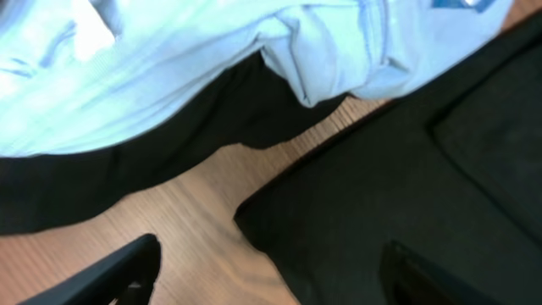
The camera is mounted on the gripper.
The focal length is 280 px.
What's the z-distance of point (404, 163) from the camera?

about 7.3 in

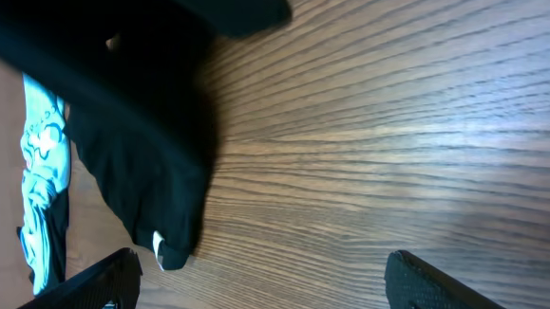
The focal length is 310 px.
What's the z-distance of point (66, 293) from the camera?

about 2.4 in

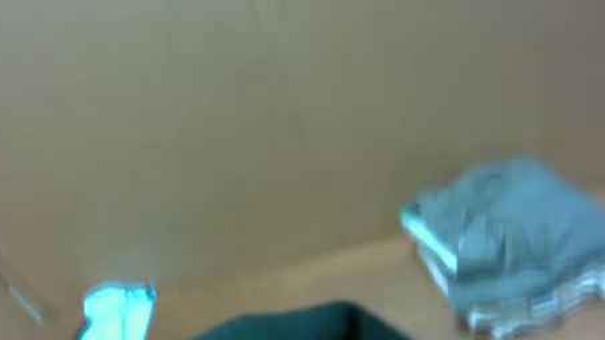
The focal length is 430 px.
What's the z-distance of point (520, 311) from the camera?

about 26.3 in

